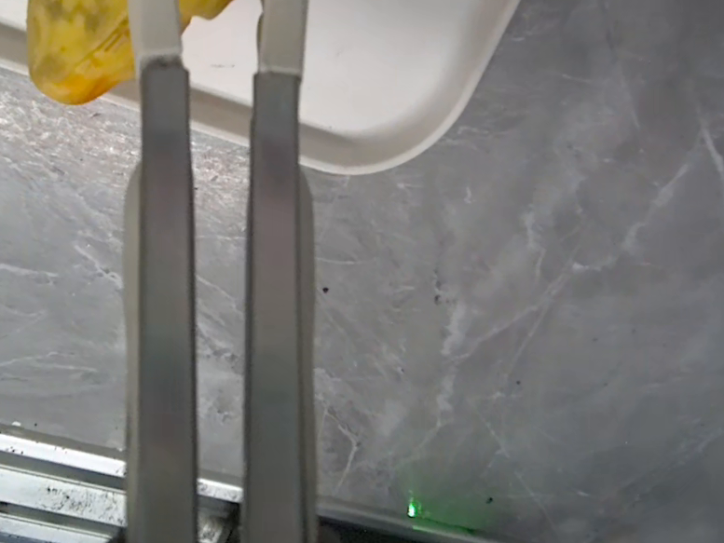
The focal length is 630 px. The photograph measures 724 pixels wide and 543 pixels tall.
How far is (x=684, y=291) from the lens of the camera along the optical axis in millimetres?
276

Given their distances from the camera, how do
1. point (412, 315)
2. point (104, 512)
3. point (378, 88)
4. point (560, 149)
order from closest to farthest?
point (378, 88), point (560, 149), point (412, 315), point (104, 512)

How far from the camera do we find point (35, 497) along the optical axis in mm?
271

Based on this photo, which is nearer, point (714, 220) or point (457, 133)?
point (457, 133)

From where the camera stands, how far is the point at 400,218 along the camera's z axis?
0.770 feet

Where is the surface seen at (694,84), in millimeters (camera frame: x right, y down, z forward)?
(104, -59, 231)

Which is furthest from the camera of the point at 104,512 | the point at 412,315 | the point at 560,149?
the point at 104,512

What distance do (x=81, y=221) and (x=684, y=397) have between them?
25.6 cm

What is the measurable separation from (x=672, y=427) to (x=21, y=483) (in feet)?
0.936

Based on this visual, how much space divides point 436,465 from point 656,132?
156 millimetres

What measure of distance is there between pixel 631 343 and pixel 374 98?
0.149 m

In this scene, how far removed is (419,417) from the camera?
11.32 inches

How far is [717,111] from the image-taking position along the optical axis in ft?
0.779

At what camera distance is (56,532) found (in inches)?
11.19

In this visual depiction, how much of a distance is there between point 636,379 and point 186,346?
26.0 centimetres

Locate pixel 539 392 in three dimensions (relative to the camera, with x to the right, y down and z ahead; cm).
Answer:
(6.9, 4.5, 29.2)

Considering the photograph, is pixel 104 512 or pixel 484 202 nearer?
pixel 484 202

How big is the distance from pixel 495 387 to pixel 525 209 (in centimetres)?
7.9

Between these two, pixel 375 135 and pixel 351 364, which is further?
pixel 351 364

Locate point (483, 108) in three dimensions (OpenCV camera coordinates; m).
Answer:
(0.038, -0.051, 0.219)

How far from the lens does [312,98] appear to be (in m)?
0.202

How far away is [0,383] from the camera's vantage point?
238 millimetres

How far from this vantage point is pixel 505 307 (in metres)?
0.265
